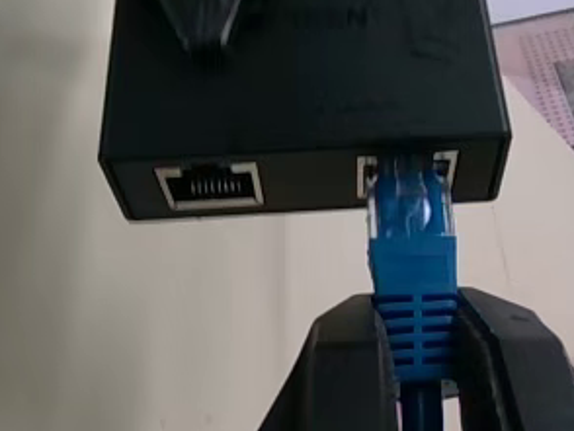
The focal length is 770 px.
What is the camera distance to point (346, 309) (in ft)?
0.311

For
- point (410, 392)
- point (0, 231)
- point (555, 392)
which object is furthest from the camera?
point (0, 231)

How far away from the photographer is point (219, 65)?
114 millimetres

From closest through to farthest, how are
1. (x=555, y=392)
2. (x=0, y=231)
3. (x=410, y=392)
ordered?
(x=555, y=392) < (x=410, y=392) < (x=0, y=231)

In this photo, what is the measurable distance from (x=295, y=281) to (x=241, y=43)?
0.652 ft

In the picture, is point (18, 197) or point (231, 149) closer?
point (231, 149)

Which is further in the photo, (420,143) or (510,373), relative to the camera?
(420,143)

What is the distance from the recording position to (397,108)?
111 mm

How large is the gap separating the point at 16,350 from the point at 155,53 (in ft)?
0.368

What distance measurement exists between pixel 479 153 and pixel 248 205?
1.48 inches

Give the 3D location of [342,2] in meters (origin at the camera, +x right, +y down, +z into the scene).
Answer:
(0.009, -0.033, 0.121)

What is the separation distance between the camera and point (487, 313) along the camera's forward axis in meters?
0.091

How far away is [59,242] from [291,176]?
0.432ft

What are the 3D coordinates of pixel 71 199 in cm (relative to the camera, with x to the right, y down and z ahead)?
(-6.6, -0.5, 24.1)

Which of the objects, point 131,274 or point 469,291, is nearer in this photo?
point 469,291

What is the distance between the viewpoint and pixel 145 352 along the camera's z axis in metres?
0.228

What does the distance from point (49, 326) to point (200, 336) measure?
54 millimetres

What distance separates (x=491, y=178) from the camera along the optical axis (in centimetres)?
11.5

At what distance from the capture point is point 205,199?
0.405 feet

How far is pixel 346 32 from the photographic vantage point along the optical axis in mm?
117

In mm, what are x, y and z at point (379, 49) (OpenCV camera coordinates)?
(14, -25, 116)

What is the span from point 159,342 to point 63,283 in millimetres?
34

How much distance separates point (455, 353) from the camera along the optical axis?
0.095 metres
